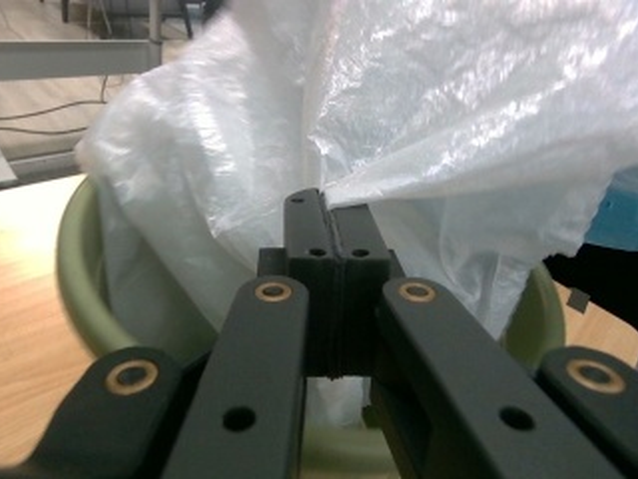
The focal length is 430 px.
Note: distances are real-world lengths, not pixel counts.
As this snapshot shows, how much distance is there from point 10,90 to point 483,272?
2.627 metres

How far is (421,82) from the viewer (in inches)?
5.77

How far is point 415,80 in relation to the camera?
5.79 inches

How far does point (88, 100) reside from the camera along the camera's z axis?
2176 mm

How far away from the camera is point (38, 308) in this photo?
361 millimetres

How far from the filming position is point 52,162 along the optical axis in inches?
65.34

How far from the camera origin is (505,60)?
14.3cm

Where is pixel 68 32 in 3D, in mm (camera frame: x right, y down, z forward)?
(-1810, -1493, 3004)

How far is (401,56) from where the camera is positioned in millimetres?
150

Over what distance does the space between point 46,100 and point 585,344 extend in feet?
8.027

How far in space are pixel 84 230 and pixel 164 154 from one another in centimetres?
4.3

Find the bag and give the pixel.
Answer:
(473, 130)

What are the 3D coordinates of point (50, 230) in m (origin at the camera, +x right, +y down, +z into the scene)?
(-0.285, -0.010, 0.442)

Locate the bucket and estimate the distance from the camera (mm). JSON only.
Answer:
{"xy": [86, 290], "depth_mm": 136}

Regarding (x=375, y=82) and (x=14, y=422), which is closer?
(x=375, y=82)

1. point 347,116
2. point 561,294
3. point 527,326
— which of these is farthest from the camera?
point 561,294

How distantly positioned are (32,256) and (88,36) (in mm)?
3314

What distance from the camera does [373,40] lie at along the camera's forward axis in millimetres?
152

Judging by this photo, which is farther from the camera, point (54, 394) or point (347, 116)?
point (54, 394)
